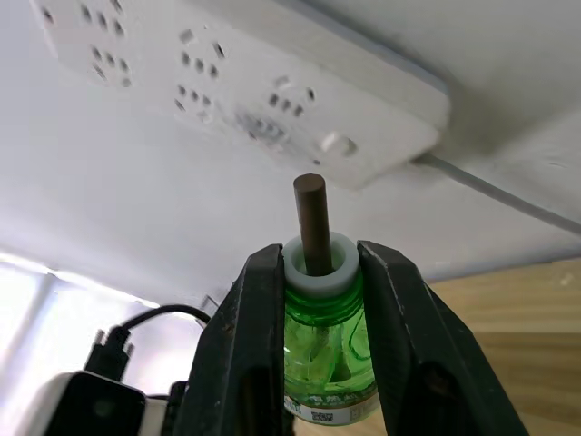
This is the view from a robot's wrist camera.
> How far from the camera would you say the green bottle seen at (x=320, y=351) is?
9.6 cm
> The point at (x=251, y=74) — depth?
15.9 cm
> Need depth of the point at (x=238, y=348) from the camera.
6.2 cm
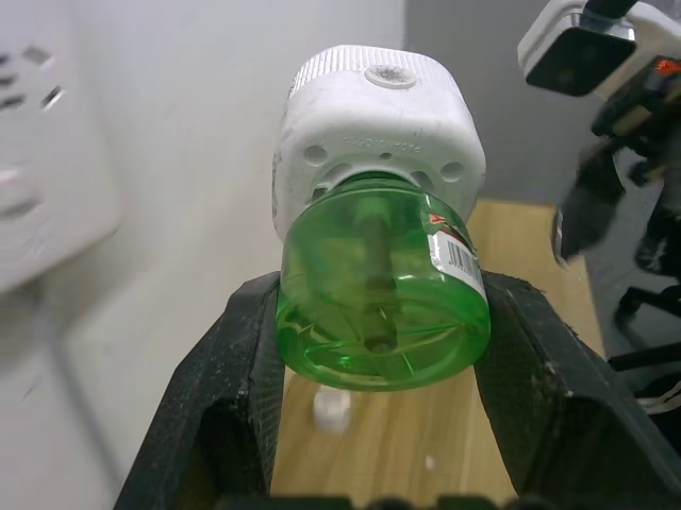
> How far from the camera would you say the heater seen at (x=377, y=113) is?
8.9 cm
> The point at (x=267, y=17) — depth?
33.9 cm
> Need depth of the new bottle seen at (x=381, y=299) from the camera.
7.2 cm
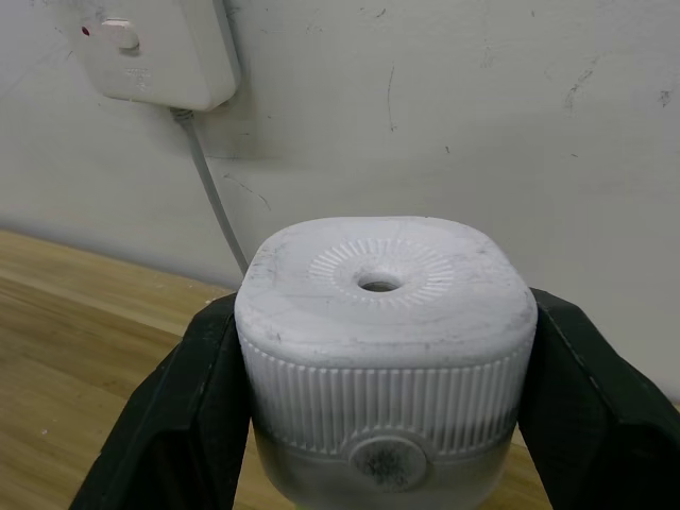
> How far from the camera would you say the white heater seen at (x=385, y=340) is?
6.4 cm
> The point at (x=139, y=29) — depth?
18.7 cm
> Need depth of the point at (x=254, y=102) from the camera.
22.5 cm
